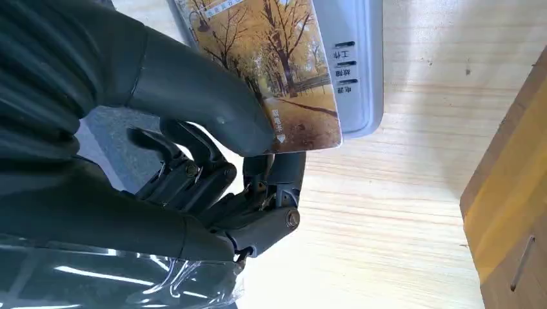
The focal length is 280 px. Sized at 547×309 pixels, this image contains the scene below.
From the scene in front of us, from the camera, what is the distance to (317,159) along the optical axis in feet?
0.780
